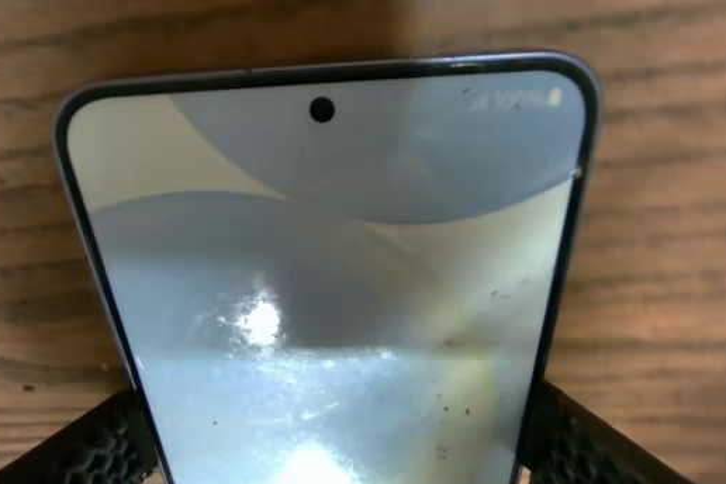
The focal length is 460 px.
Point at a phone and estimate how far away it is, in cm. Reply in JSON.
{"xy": [327, 206], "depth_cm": 6.9}
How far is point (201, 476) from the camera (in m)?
0.10
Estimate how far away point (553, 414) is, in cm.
8.2
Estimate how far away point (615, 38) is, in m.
0.07
